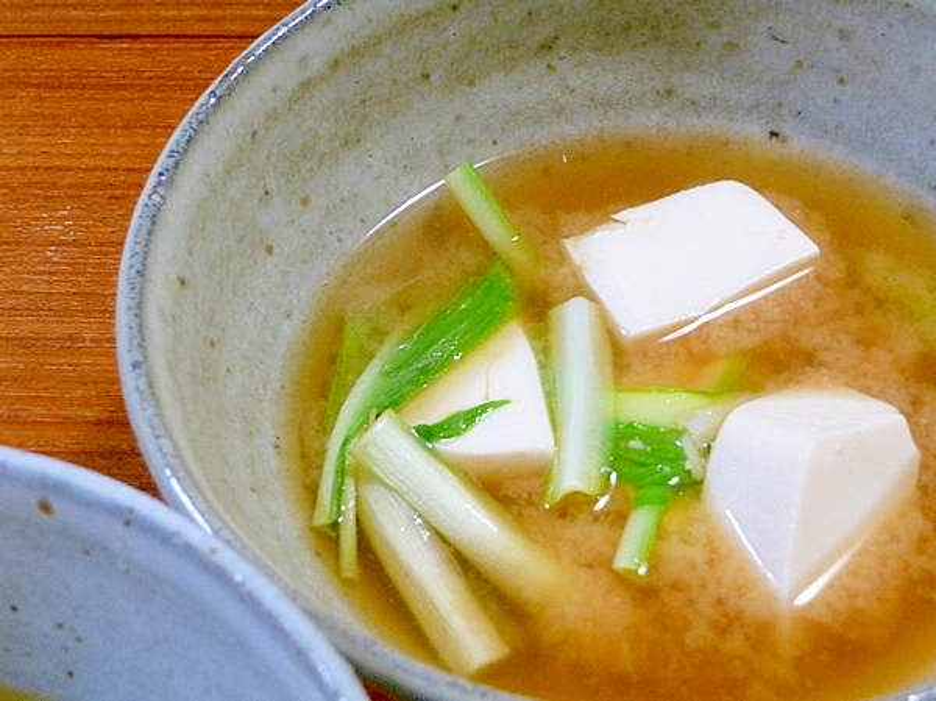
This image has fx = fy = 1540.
how far apart the pale green stalk at pixel (428,581) and the leafy green garnish at pixel (412,372)
Roughly is fine. Answer: roughly 3 cm
Ranking the pale green stalk at pixel (428,581) and the white tofu cube at pixel (688,256) by distance from the camera, which comes out farther? Answer: the white tofu cube
Sanity check: how long is the leafy green garnish at pixel (412,372) really? Roughly is fine. Answer: roughly 4 cm
Find the depth of the leafy green garnish at pixel (412,372). Roughly is fine. Answer: roughly 19 cm
